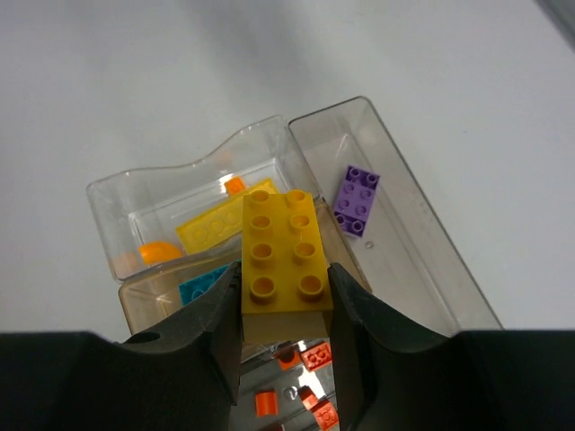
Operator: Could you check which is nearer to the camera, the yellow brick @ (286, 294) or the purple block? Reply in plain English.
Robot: It looks like the yellow brick is nearer.
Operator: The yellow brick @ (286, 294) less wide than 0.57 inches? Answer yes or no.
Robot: no
